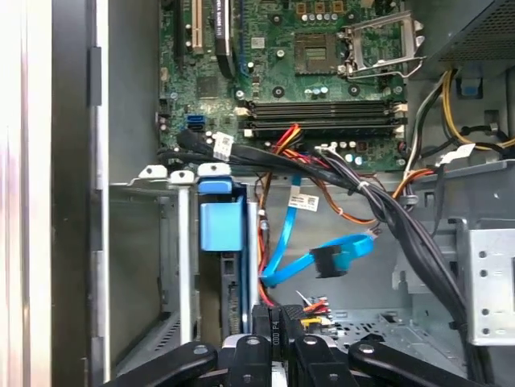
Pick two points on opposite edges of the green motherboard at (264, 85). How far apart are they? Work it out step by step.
True size ~ 24.4 cm
Edges: (160, 85), (403, 85)
Size in pixels = 403 - 160 = 243 px
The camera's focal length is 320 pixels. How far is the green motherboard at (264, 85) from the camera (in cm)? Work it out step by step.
Depth = focal length * true size / size in pixels = 320 * 24.4 / 243 = 32.1 cm
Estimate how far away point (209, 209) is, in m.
0.177
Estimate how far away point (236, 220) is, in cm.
17.7
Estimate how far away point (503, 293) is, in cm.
16.6
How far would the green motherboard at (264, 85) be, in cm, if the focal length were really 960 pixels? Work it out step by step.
Depth = focal length * true size / size in pixels = 960 * 24.4 / 243 = 96.4 cm
